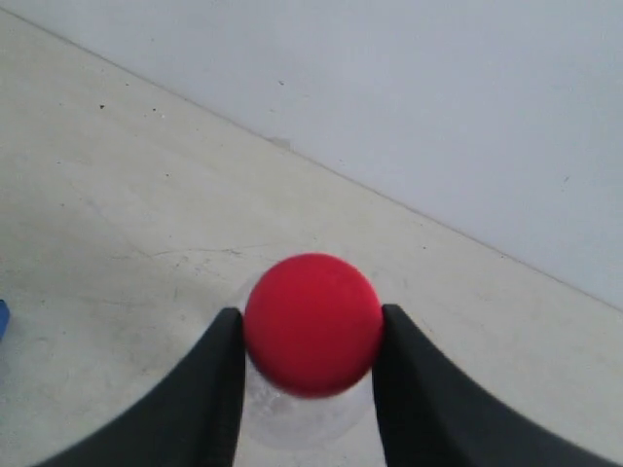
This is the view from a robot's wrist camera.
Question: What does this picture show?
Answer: A round red object sits between two dark gripper fingers, above a pale surface with a whitish round shape just beneath it.

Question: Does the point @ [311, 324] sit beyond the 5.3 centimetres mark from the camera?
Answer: yes

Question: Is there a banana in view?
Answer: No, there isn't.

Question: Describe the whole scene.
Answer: Two dark gripper fingers reach in from the bottom of the view, with a smooth, round red object between them and a whitish round shape just below it. Behind them is a pale beige surface with small specks and scratches, and a plain light grey area fills the upper right. A bit of something blue shows at the left edge.

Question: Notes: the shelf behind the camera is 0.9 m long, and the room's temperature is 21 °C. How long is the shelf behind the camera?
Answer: The shelf behind the camera is 0.9 m long.

